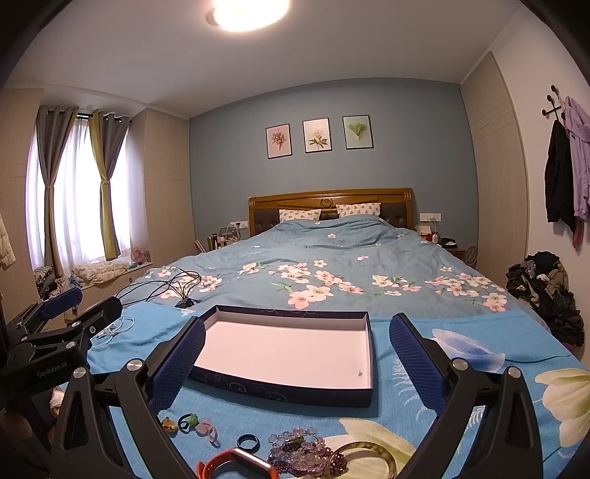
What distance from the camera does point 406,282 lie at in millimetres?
822

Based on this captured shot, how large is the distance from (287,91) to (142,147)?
1849 mm

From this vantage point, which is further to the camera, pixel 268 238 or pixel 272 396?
pixel 268 238

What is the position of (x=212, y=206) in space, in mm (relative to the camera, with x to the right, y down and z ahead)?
(-1106, -652, 2820)

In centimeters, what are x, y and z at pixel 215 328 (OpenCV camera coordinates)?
(-15.6, 14.2, 40.1)

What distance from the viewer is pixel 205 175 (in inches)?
108.68

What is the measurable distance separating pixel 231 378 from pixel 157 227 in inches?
105.19

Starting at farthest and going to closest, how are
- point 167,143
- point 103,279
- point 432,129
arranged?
1. point 167,143
2. point 432,129
3. point 103,279

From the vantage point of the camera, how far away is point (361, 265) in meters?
1.068

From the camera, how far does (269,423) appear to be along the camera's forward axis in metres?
0.193

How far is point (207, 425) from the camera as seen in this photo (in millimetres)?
182

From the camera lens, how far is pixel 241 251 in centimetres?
144.7

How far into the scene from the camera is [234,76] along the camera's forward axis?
1.816m

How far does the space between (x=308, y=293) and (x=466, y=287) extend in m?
0.586

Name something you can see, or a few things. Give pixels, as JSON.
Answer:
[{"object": "purple beaded bracelet", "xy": [308, 455]}]

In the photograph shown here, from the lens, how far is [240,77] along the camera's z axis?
6.067 feet

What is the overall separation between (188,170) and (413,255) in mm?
2967

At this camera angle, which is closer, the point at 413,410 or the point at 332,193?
the point at 413,410
